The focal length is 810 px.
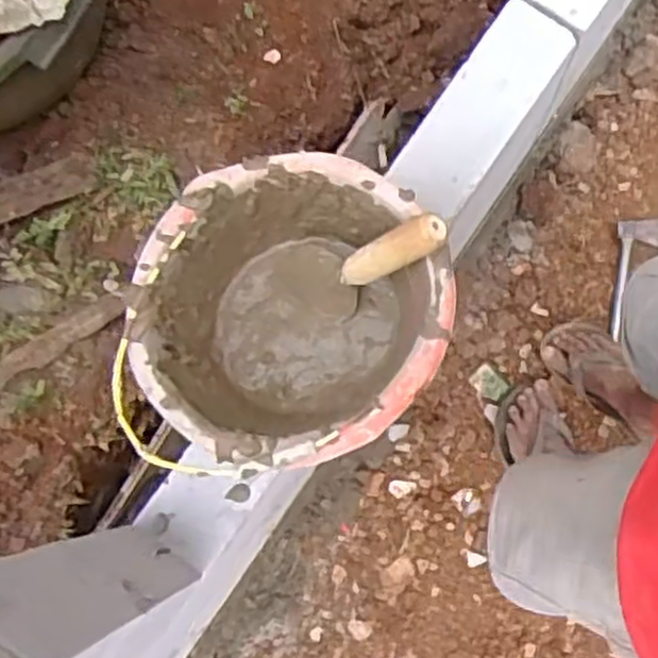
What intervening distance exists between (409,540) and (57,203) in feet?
2.499

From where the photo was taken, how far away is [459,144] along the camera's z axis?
948 millimetres

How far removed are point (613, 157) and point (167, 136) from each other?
2.488ft

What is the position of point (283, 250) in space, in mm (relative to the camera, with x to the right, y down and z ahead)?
(-45, -86, 883)

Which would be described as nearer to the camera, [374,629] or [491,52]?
[491,52]

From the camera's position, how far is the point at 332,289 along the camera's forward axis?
2.885ft

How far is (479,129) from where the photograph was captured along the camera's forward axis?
3.114ft

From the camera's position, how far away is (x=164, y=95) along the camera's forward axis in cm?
125.9

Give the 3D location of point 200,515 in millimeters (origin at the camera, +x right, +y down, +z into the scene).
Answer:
(-133, 199, 911)

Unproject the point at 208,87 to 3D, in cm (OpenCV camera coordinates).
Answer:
(-17.8, -37.3, 126.9)

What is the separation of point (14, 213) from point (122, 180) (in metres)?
0.155

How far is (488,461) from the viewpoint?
1.356 m

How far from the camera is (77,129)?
4.108 ft

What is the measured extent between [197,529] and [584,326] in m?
0.744

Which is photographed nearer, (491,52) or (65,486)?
(491,52)

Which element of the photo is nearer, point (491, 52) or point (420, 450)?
point (491, 52)

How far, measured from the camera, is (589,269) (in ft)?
4.494

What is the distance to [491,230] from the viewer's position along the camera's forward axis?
54.22 inches

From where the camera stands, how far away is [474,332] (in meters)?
1.375

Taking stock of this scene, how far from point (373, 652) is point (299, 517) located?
25.2cm

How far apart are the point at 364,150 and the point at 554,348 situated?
482mm
